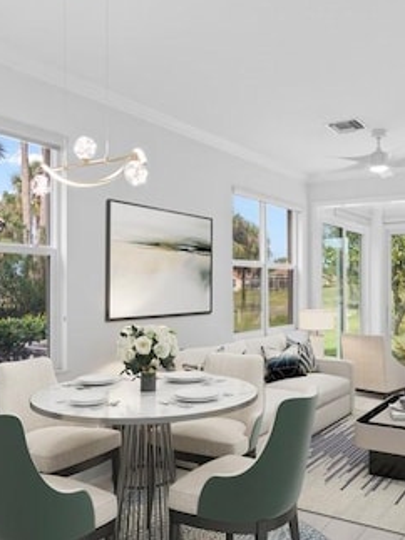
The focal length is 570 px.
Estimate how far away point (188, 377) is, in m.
3.220
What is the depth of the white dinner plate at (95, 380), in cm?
308.4
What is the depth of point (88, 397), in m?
2.686
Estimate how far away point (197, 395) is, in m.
2.729
